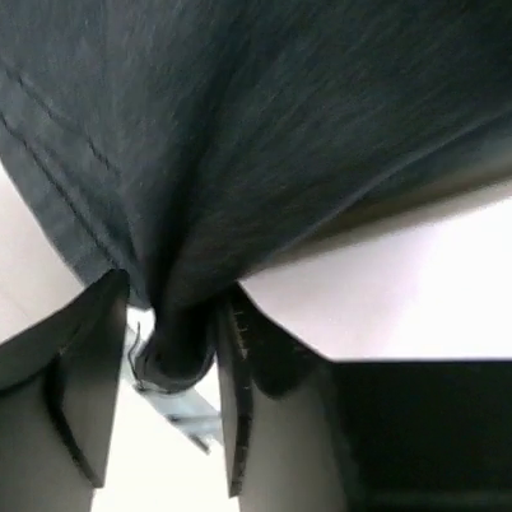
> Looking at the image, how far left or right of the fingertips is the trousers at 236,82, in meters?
0.018 to the right
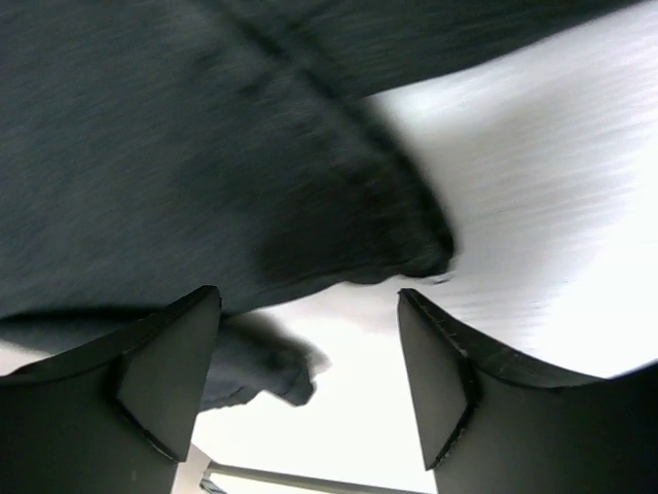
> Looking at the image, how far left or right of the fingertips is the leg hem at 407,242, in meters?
0.034 to the right
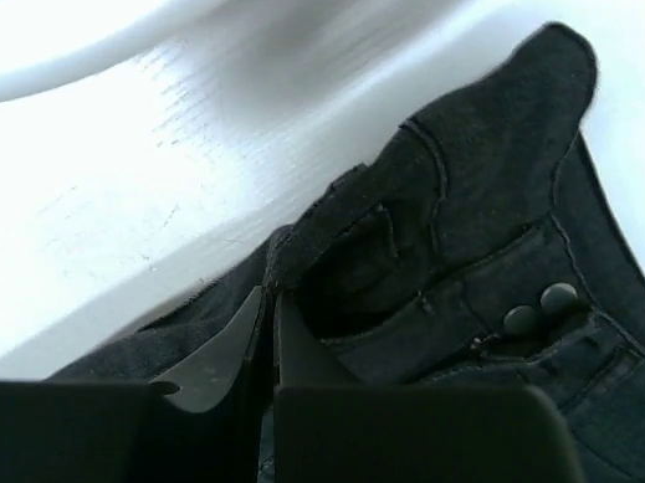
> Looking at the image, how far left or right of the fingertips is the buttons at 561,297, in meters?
0.130 to the right
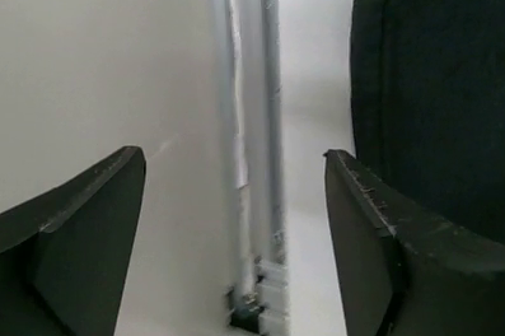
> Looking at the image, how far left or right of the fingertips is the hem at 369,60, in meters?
0.059 to the right
